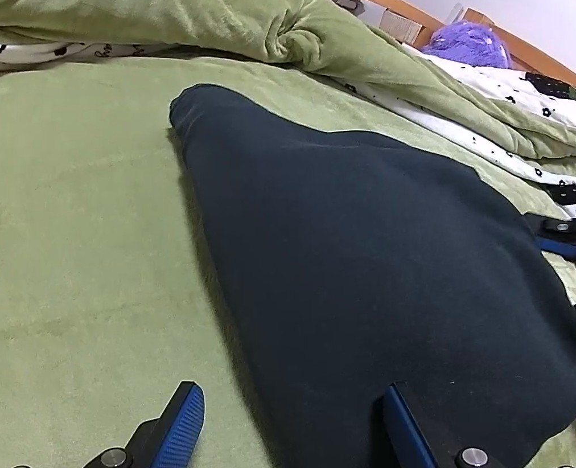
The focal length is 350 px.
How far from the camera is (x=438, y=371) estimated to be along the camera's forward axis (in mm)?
123

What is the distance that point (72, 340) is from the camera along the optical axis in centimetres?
14.6

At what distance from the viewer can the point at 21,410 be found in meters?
0.110

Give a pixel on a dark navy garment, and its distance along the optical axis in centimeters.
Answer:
[356, 267], 15.2 centimeters

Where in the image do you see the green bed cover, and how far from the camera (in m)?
[15, 222], 0.187 m

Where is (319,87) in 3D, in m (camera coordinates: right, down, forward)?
(0.050, -0.244, 0.541)

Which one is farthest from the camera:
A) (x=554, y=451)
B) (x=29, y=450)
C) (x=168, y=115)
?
(x=168, y=115)

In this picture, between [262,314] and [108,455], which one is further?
[262,314]

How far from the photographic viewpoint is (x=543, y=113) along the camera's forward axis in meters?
0.660

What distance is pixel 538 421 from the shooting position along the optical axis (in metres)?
0.113

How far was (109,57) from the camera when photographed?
17.52 inches

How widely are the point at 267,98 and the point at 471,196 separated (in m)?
0.326

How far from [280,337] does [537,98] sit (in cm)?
93.9

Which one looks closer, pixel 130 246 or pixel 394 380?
pixel 394 380

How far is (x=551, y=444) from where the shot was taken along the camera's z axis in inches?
6.96

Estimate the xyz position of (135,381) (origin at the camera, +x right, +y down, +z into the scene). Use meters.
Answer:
(-0.072, 0.066, 0.142)

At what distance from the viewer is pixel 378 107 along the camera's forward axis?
1.999 ft

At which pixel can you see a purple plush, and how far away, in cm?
[469,42], 103.5 cm

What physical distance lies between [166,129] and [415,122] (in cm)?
47.9

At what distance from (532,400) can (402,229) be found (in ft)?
0.349
